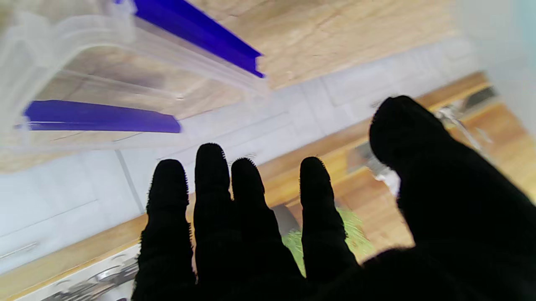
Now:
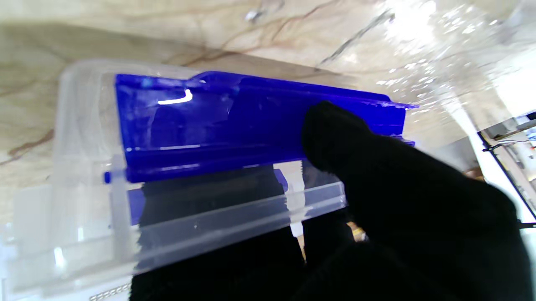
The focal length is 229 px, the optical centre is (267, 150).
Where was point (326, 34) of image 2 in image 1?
out of view
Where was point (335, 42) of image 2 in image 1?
out of view
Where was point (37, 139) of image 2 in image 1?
out of view
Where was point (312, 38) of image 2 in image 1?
out of view
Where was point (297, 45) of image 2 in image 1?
out of view
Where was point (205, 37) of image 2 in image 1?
out of view
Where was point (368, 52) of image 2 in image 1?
out of view
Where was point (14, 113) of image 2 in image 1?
out of view
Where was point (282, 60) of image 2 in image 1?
out of view
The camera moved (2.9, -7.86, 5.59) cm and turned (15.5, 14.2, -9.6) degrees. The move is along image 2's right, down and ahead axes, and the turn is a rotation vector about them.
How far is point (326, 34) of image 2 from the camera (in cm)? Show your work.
In image 1: out of view, so can't triangulate
Depth ~ 11.2 cm
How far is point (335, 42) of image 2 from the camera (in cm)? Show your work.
In image 1: out of view, so can't triangulate
Depth ~ 11.8 cm
